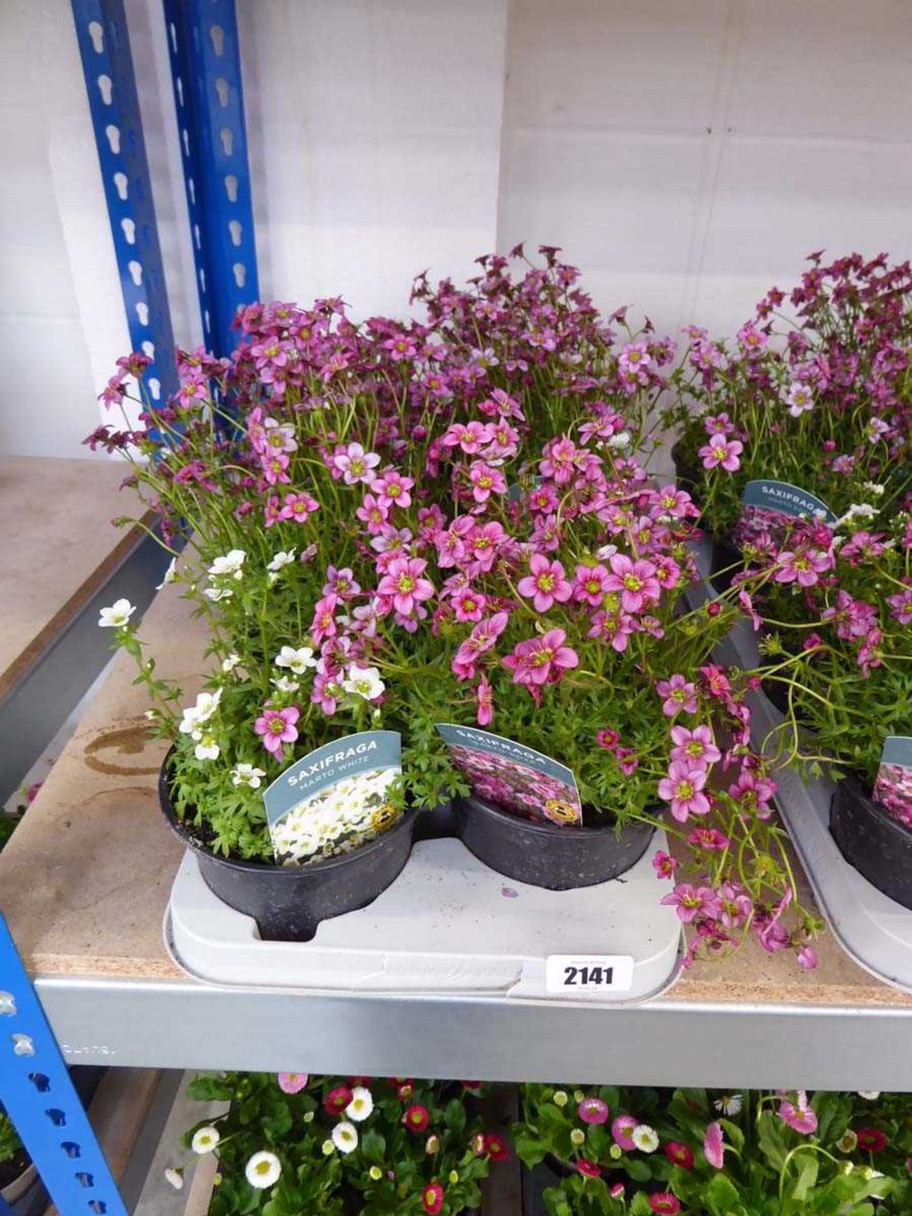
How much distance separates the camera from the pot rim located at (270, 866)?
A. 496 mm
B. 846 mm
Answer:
A.
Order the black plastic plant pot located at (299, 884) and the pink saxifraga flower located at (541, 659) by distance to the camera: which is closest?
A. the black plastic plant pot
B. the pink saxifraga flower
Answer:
B.
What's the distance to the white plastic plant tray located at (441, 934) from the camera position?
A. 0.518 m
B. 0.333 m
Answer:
A.
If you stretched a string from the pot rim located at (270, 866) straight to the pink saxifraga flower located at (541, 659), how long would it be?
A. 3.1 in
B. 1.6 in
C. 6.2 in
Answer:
C.
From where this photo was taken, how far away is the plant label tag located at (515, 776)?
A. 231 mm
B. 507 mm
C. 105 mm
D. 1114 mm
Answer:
B.
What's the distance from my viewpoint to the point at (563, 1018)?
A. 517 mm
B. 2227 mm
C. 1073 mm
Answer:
A.
